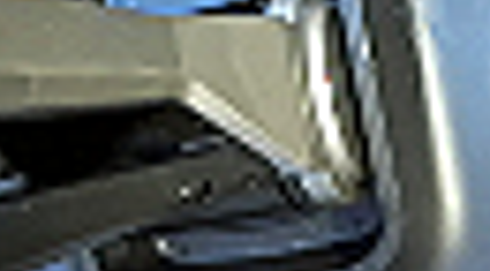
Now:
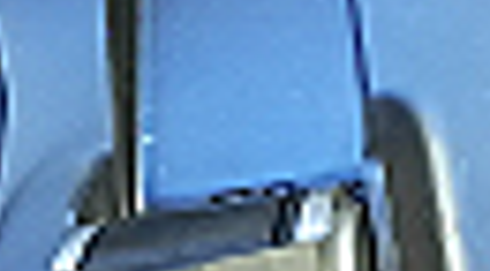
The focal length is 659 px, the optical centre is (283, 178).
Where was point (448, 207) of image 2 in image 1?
[419, 3]
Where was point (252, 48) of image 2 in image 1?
out of view
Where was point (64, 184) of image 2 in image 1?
hidden
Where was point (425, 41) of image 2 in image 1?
out of view
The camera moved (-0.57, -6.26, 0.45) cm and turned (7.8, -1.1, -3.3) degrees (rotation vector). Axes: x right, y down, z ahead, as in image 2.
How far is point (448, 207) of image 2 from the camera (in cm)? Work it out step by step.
In image 1: (419, 3)
Lens distortion: small
Without the rotation = (419, 3) rotated by (-7.8, 1.1, 3.3) degrees = (436, 104)
Parallax in y = 104 − 207 = -103 px
Pixels from centre = 104 − 178 = -74 px
Depth = (focal length × move down − pixels from centre × move ahead) / parallax = (659 × (-6.26) − (-74) × 0.45) / (-103) = (-4125.34 − (-33.3)) / (-103) = -4092.04 / (-103) = 39.7 cm
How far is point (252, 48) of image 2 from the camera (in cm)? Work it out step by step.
In image 1: out of view, so can't triangulate
Estimated depth ≈ 49.4 cm
